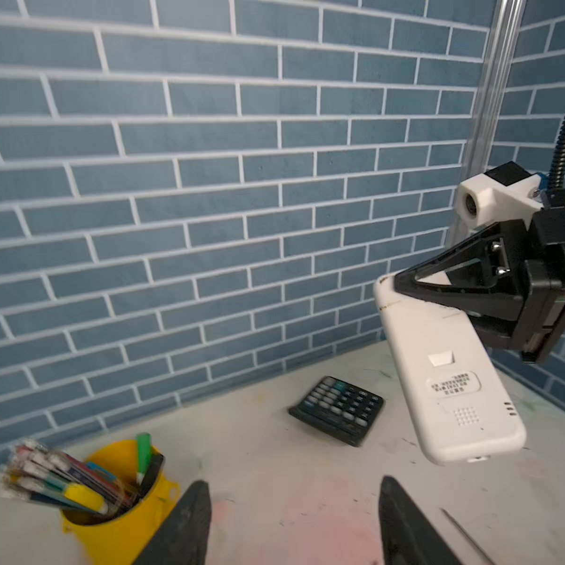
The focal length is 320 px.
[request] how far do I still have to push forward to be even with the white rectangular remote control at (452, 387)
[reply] 89 mm
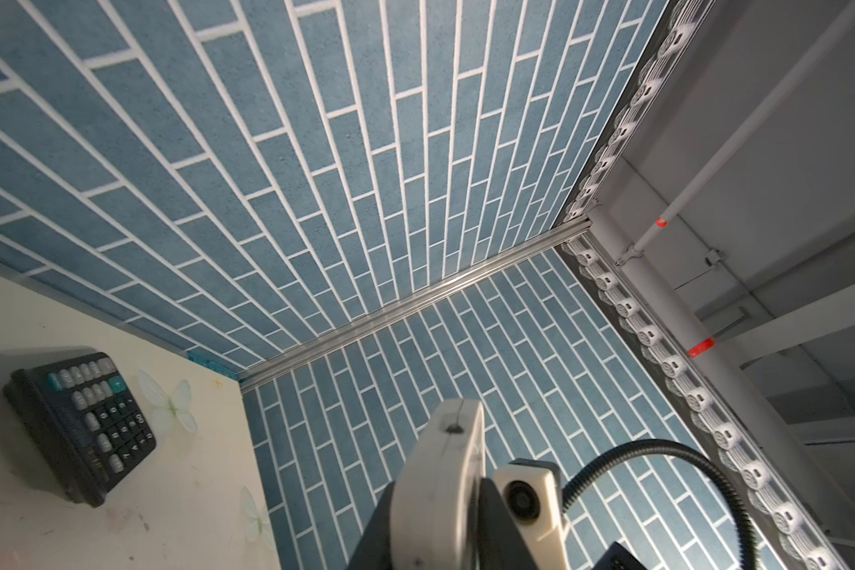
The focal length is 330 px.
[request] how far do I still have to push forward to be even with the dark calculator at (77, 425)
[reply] 161 mm
